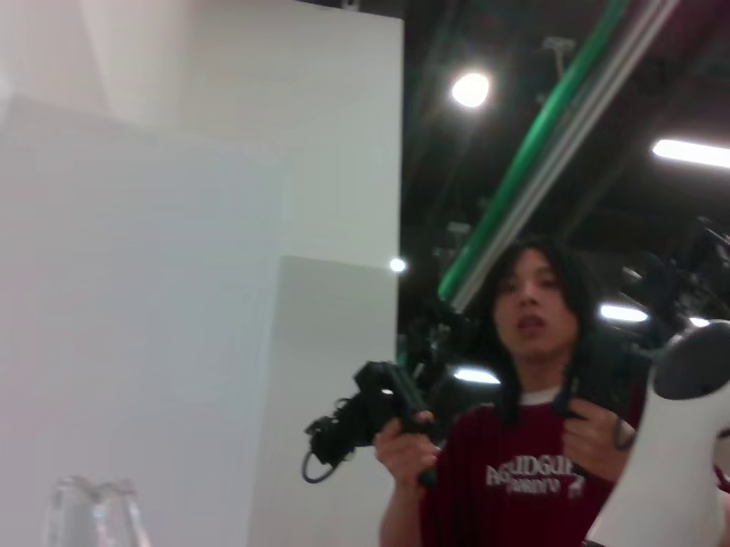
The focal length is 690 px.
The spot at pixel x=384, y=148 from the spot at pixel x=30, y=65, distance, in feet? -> 4.5
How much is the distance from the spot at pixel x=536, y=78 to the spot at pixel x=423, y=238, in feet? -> 5.7
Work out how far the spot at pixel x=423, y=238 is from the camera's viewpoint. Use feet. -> 17.2
